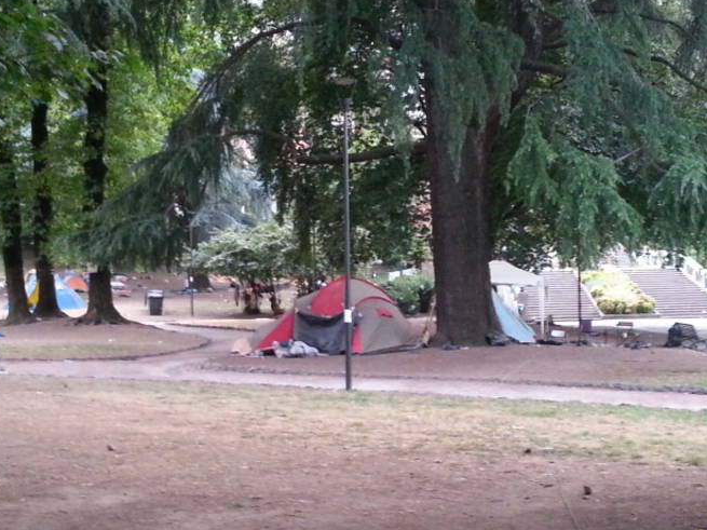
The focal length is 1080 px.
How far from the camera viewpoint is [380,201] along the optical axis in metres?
28.8

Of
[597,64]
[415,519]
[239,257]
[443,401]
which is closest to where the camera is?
[415,519]

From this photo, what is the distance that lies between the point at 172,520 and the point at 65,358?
18906mm

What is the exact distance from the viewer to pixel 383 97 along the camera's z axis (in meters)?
23.4

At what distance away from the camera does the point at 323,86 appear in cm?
2562

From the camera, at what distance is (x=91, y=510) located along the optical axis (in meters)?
7.33

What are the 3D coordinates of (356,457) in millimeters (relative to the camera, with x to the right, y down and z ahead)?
(30, 1811, 10174)

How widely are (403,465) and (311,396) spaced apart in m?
7.08

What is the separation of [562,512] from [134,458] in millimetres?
4059

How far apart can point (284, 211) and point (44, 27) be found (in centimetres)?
1955

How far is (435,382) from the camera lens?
20.7 meters

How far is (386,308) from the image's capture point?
2650 centimetres

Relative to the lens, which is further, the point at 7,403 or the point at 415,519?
the point at 7,403

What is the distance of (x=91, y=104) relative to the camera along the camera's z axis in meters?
34.3

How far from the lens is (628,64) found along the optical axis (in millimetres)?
21298

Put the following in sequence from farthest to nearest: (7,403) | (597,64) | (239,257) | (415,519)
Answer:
1. (239,257)
2. (597,64)
3. (7,403)
4. (415,519)

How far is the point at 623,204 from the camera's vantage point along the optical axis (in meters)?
21.7

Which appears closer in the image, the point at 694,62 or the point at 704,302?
the point at 694,62

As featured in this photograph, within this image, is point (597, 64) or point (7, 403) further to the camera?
point (597, 64)

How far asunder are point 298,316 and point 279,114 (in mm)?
4978

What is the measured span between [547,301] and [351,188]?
66.3 feet

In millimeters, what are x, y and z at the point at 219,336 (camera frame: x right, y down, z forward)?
(-4405, 2344, 35438)

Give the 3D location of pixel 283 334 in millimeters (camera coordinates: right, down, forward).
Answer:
(-1707, 1679, 26235)
